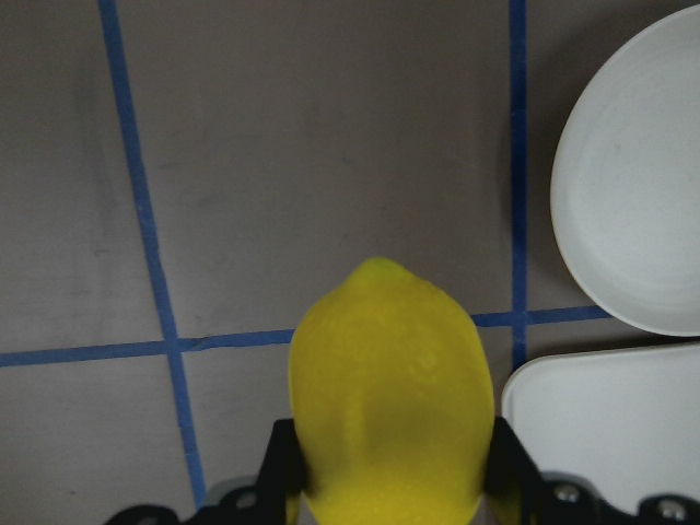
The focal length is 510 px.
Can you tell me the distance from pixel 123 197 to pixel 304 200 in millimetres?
113

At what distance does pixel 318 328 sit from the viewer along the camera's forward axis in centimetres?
13.8

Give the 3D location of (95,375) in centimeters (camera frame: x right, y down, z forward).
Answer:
(-17.6, 7.8, 34.9)

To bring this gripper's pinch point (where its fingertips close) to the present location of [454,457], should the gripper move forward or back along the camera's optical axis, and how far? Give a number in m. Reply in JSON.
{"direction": "back", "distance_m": 0.031}

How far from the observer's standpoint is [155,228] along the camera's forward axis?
32.3 centimetres

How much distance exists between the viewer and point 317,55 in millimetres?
298

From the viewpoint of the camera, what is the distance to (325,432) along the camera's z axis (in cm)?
13.2

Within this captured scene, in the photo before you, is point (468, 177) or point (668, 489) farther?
point (668, 489)

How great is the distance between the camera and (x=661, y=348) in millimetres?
349

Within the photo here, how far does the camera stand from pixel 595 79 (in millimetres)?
279

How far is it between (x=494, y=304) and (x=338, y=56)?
0.615 feet

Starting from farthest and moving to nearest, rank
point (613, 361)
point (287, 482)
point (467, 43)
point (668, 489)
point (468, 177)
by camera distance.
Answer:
point (668, 489)
point (613, 361)
point (468, 177)
point (467, 43)
point (287, 482)

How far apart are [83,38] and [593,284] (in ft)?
1.11

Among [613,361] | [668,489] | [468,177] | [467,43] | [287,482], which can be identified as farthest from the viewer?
[668,489]

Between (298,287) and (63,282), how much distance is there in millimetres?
152

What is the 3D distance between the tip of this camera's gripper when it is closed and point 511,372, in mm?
221

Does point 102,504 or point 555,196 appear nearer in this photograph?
point 555,196

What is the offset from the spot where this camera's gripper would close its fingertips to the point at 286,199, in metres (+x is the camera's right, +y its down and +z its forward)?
(-0.053, -0.097, 0.160)

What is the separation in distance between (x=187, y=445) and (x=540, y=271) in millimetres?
275

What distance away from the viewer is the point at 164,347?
345 millimetres

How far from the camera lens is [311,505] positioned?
5.69 inches

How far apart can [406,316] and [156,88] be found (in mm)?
242

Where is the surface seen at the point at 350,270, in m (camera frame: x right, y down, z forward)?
(-0.001, 0.005, 0.334)

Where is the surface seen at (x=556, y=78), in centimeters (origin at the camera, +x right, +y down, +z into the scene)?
(12.2, -11.1, 30.5)

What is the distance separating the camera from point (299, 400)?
0.456 feet

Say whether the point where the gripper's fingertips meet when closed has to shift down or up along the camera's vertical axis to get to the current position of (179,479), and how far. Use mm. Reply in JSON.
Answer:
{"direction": "down", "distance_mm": 102}

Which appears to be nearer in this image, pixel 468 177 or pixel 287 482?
pixel 287 482
